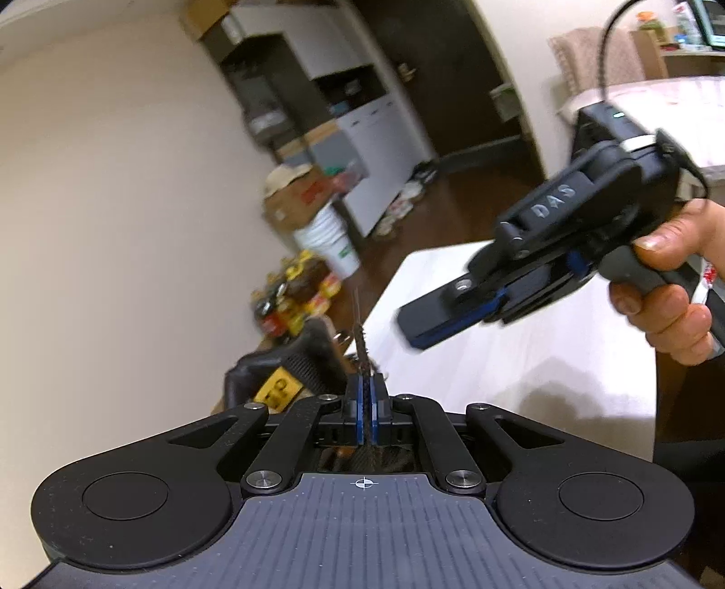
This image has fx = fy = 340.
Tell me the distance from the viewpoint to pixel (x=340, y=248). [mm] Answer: 2319mm
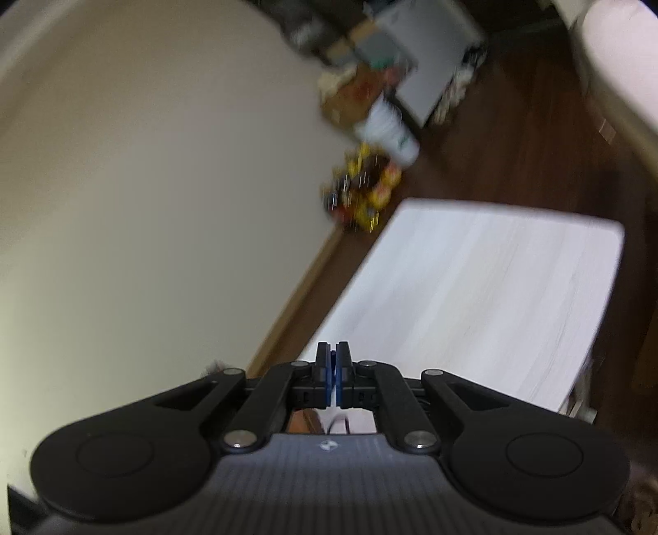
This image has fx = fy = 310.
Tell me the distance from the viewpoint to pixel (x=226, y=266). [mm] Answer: 1772mm
